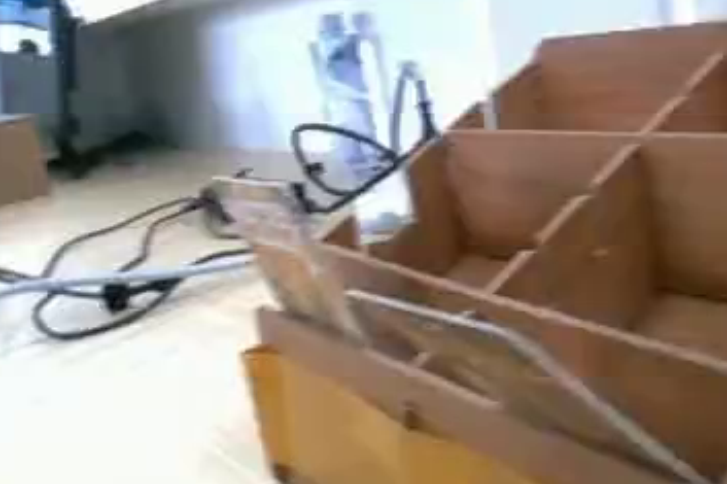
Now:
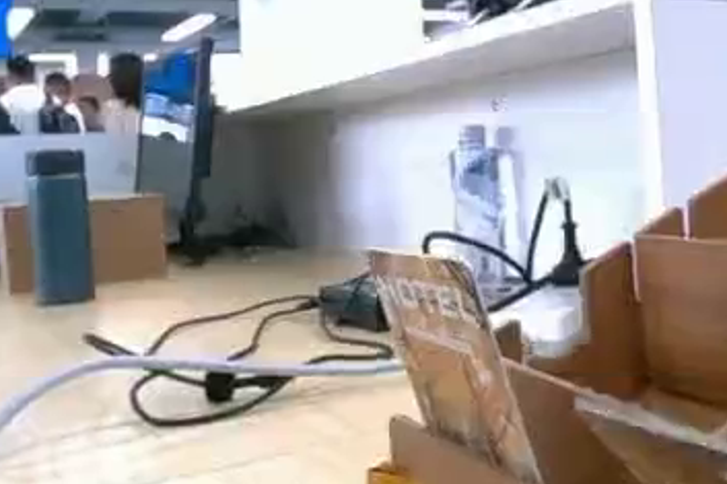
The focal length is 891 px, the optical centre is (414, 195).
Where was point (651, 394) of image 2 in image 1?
[468, 259]
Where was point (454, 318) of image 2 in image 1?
[284, 229]
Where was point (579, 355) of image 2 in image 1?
[413, 232]
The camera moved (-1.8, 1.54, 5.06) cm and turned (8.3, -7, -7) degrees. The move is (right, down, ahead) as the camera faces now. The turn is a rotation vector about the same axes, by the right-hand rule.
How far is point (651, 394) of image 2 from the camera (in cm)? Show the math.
In image 1: (468, 259)
Lens distortion: small
Corrected for the turn = (468, 259) rotated by (-8.3, 7, 7) degrees = (564, 406)
Disparity in x = 564 − 651 = -87 px
Pixels from centre = 564 − 414 = 150 px
Depth = (focal length × move right − pixels from centre × move ahead) / disparity = (891 × (-1.8) − 150 × 5.06) / (-87) = (-1603.8 − 759) / (-87) = -2362.8 / (-87) = 27.2 cm
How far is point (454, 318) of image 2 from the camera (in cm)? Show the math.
In image 1: (284, 229)
Lens distortion: small
Corrected for the turn = (284, 229) rotated by (-8.3, 7, 7) degrees = (381, 349)
Disparity in x = 381 − 454 = -73 px
Pixels from centre = 381 − 414 = -33 px
Depth = (focal length × move right − pixels from centre × move ahead) / disparity = (891 × (-1.8) − (-33) × 5.06) / (-73) = (-1603.8 − (-166.98)) / (-73) = -1436.82 / (-73) = 19.7 cm
